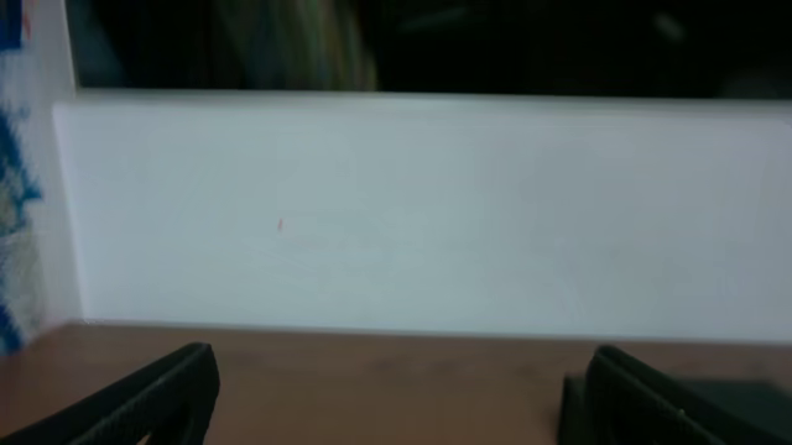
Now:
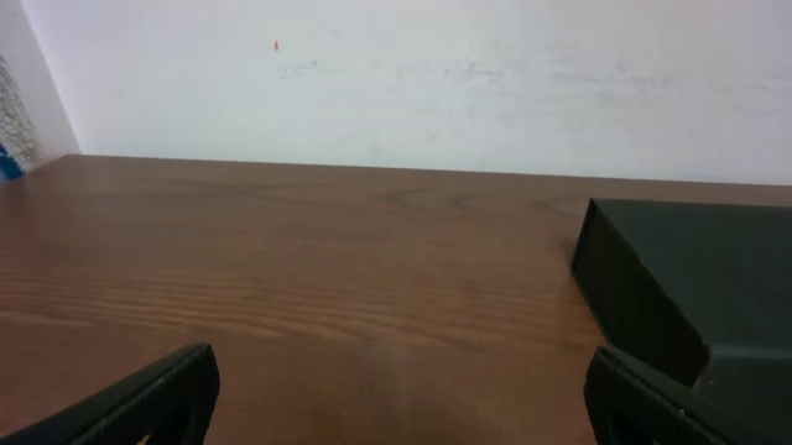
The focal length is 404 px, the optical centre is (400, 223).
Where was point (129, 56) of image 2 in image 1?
[148, 234]
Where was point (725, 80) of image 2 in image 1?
[670, 251]
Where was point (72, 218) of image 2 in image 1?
[65, 395]
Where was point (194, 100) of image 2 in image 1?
[201, 271]
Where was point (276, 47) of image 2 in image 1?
[280, 225]
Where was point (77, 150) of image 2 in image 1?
[80, 315]
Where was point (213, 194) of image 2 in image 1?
hidden
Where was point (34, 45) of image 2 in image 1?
[67, 226]
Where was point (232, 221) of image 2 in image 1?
[225, 396]
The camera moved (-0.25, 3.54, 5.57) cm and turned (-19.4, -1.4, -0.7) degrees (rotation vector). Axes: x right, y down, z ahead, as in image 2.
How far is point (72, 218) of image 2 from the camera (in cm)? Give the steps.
Match in image 1: (65, 395)
Lens distortion: small
With the camera's turn undone = (65, 395) rotated by (19.4, 1.4, 0.7) degrees = (105, 244)
Parallax in x = 105 − 72 = 33 px
Pixels from centre = 105 − 400 = -295 px
Depth = (focal length × move right − pixels from centre × move ahead) / parallax = (404 × (-0.25) − (-295) × 5.57) / 33 = (-101 − (-1643.15)) / 33 = 1542.15 / 33 = 46.7 cm
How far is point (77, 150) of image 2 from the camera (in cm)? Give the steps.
Match in image 1: (80, 315)
Lens distortion: small
With the camera's turn undone = (80, 315) rotated by (19.4, 1.4, 0.7) degrees = (101, 172)
Parallax in x = 101 − 77 = 24 px
Pixels from centre = 101 − 400 = -299 px
Depth = (focal length × move right − pixels from centre × move ahead) / parallax = (404 × (-0.25) − (-299) × 5.57) / 24 = (-101 − (-1665.43)) / 24 = 1564.43 / 24 = 65.2 cm
